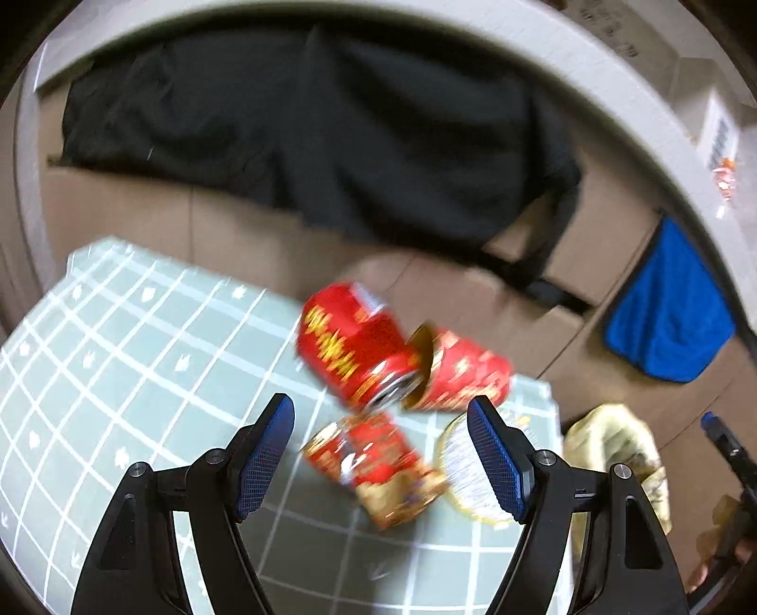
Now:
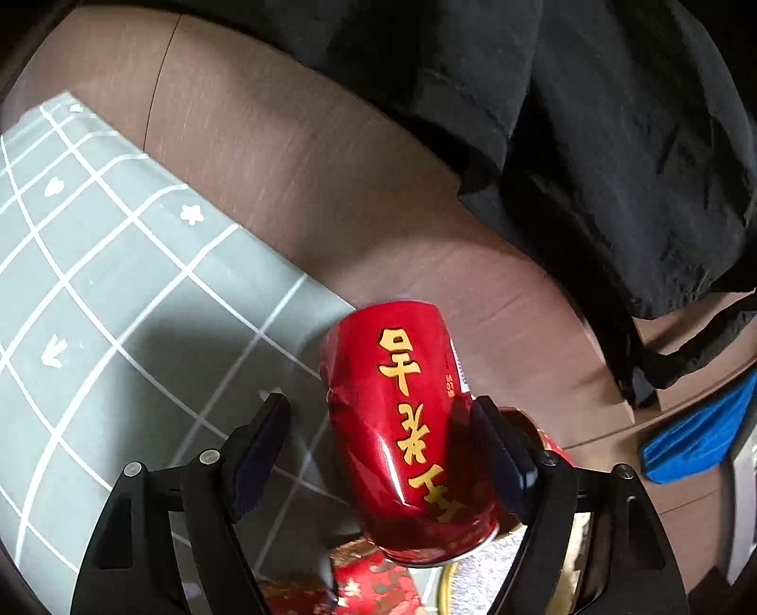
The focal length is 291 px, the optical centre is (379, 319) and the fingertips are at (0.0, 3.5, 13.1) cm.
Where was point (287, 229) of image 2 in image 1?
[290, 282]
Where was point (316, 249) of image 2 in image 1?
[307, 288]
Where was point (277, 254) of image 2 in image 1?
[288, 297]
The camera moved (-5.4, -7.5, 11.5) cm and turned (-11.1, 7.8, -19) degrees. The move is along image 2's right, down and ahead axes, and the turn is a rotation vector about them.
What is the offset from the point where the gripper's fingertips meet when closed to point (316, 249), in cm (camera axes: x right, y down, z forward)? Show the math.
Same point in image 1: (307, 288)
Lens distortion: small
Corrected for the turn = (307, 288) rotated by (11.1, -7.8, 19) degrees = (285, 196)
Parallax in y = 196 - 249 = -53 px
Pixels from centre = 196 - 319 = -123 px
Depth = (focal length · move down - pixels from centre · move ahead) / parallax = (291 · (-7.5) - (-123) · 11.5) / (-53) = (-2182.5 - (-1414.5)) / (-53) = -768 / (-53) = 14.5 cm
Right of the camera = (x - centre x) · depth / focal length = (316 - 379) · 14.5 / 291 = -3.1 cm
Down from the camera = (y - centre y) · depth / focal length = (249 - 319) · 14.5 / 291 = -3.5 cm
Offset = (right, down, depth) - fingertips = (-3.1, -3.5, 14.5) - (0.0, 3.5, 13.1) = (-3.1, -7.0, 1.4) cm
Would the fingertips close on that exact spot? no
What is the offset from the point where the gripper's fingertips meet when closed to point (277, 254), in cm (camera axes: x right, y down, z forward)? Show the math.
Same point in image 1: (288, 297)
Lens distortion: small
Corrected for the turn = (288, 297) rotated by (11.1, -7.8, 19) degrees = (261, 198)
Parallax in y = 198 - 254 = -56 px
Pixels from centre = 198 - 319 = -121 px
Depth = (focal length · move down - pixels from centre · move ahead) / parallax = (291 · (-7.5) - (-121) · 11.5) / (-56) = (-2182.5 - (-1391.5)) / (-56) = -791 / (-56) = 14.1 cm
Right of the camera ≈ -5.3 cm
Down from the camera ≈ -3.4 cm
Offset = (right, down, depth) - fingertips = (-5.3, -3.4, 14.1) - (0.0, 3.5, 13.1) = (-5.3, -6.9, 1.0) cm
Would the fingertips close on that exact spot? no
